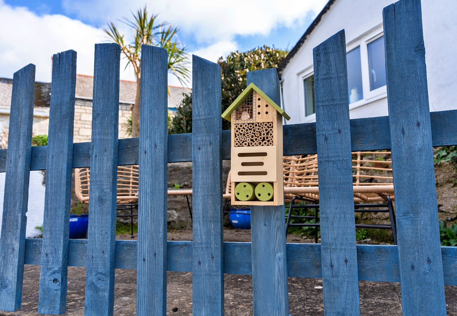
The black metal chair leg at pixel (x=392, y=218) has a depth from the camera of 2.93 meters.
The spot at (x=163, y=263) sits 2.57 meters from the camera.
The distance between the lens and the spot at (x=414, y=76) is 2.38 meters.
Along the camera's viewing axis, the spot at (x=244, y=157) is 2.41 meters out.
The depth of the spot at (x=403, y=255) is 2.33 meters.
